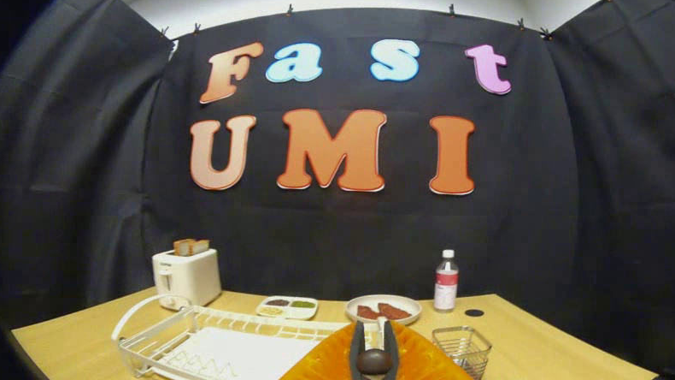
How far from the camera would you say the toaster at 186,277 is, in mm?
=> 569 mm
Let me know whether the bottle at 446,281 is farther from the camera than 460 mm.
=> Yes
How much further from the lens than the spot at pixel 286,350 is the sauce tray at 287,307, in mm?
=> 239 mm
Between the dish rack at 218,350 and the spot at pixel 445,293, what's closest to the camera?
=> The dish rack at 218,350
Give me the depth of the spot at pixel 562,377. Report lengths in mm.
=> 219 mm
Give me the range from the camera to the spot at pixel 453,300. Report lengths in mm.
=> 642 mm
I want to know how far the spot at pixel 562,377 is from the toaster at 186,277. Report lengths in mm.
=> 791 mm
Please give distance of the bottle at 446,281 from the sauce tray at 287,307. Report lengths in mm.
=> 425 mm
